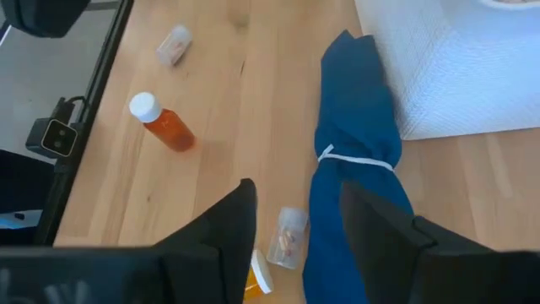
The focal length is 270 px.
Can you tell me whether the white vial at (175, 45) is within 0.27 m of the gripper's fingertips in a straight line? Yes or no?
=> no
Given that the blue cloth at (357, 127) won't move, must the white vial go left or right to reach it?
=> right
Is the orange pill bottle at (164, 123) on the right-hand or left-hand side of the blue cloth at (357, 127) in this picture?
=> left
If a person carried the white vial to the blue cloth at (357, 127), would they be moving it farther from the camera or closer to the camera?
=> closer
